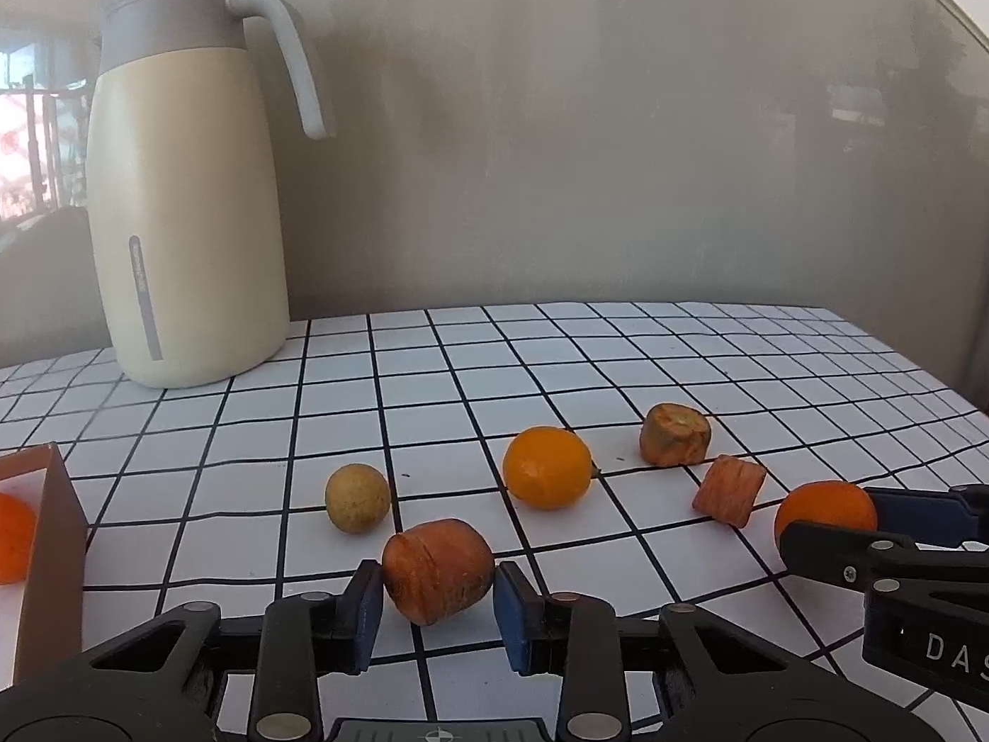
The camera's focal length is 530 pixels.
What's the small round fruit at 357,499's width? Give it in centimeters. Around 2.5 cm
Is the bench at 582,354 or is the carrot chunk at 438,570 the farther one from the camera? The bench
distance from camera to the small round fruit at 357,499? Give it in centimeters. Around 19.4 cm
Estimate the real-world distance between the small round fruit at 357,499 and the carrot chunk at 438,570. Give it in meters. Around 0.063 m
